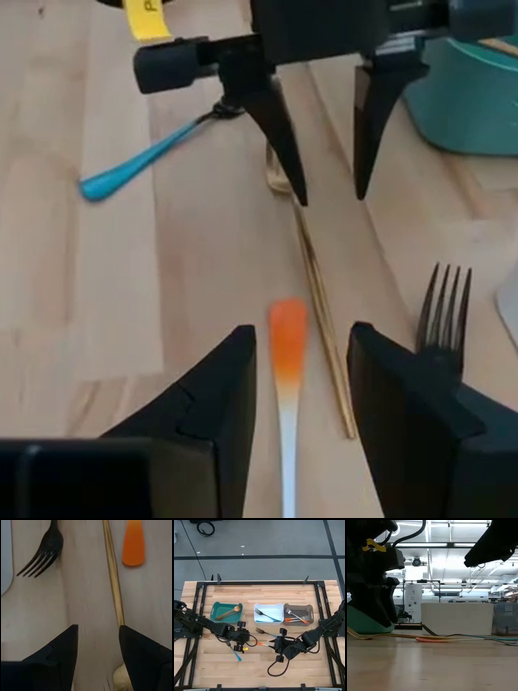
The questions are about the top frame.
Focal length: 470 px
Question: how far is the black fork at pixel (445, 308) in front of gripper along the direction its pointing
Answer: 0.151 m

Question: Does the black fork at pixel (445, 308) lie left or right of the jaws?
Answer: right

